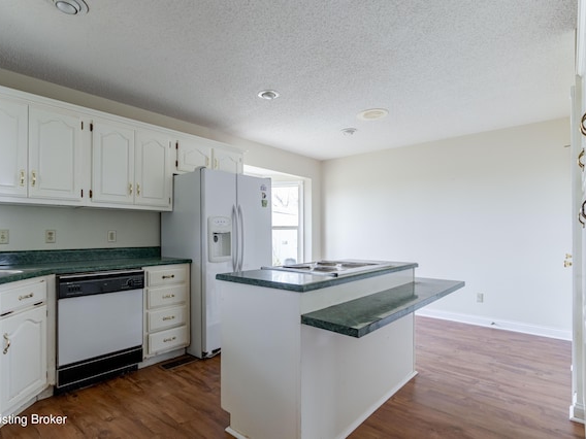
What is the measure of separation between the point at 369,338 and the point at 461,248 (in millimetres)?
2871

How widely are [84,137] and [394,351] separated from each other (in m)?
3.02

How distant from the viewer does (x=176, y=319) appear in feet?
10.2

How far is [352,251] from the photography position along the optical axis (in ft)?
18.2

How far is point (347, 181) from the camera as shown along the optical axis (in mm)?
5621

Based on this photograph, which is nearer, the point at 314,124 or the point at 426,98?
the point at 426,98

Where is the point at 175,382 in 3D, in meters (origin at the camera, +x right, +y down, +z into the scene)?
(-0.93, 1.30, 2.61)

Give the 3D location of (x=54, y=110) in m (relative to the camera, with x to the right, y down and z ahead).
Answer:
(-1.86, -0.85, 2.53)

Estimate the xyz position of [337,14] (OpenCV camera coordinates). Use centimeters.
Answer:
(26, -119, 195)

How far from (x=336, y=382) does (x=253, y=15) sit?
2.18 m

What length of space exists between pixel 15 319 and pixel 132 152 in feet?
5.33

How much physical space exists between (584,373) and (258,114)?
3.27 m

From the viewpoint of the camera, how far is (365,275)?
2.16 metres

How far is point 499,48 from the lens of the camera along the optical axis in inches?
92.9

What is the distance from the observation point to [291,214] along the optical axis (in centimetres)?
575

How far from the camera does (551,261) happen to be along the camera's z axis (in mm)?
3925

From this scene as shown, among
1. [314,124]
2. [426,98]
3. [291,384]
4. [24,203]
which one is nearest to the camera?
[291,384]

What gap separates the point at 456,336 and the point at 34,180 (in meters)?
4.38

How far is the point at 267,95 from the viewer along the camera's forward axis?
3.06 metres

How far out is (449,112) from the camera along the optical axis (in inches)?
142

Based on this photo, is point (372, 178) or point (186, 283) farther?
point (372, 178)

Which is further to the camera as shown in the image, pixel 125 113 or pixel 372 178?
pixel 372 178

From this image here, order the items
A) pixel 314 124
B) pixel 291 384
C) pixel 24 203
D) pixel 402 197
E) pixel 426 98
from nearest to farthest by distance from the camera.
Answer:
pixel 291 384 < pixel 24 203 < pixel 426 98 < pixel 314 124 < pixel 402 197
